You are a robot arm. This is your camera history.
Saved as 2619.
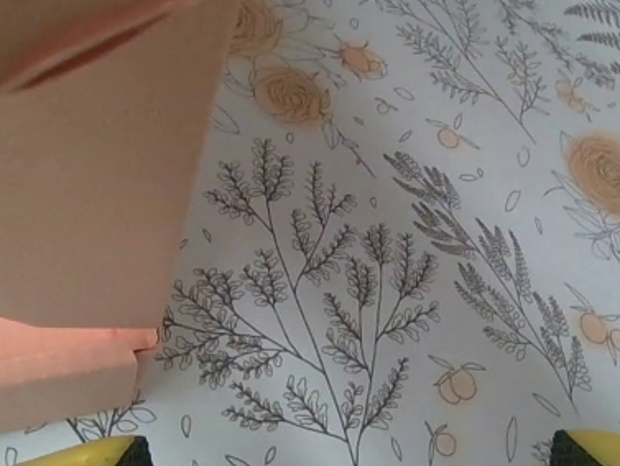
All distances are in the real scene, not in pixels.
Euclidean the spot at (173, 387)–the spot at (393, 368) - 2.6 inches
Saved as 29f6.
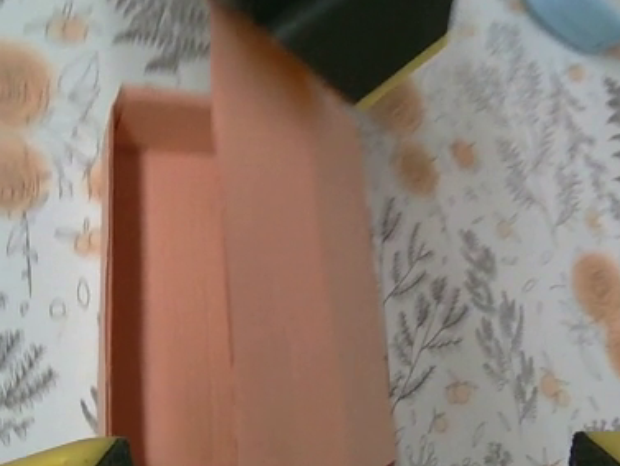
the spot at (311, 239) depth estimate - 6.8 inches
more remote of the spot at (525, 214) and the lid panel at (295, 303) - the spot at (525, 214)
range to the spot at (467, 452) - 12.4 inches
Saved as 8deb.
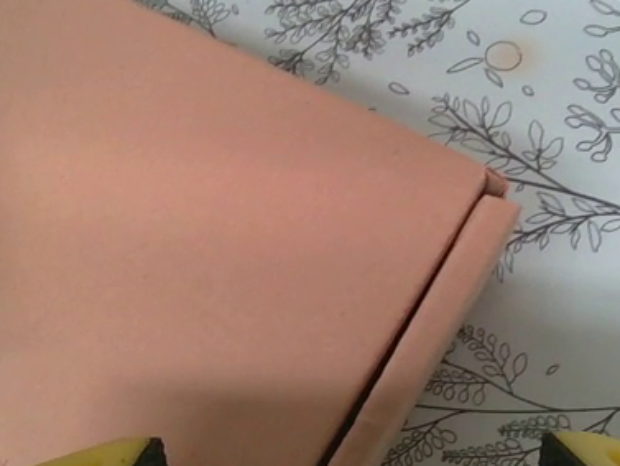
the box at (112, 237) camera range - 4.6 inches
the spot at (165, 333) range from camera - 4.3 inches
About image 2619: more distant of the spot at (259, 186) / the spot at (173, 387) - the spot at (259, 186)
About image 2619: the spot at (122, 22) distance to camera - 2.6 inches
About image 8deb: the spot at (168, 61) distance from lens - 5.1 inches
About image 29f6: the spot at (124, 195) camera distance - 10.9 inches
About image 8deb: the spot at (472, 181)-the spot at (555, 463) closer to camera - the spot at (555, 463)
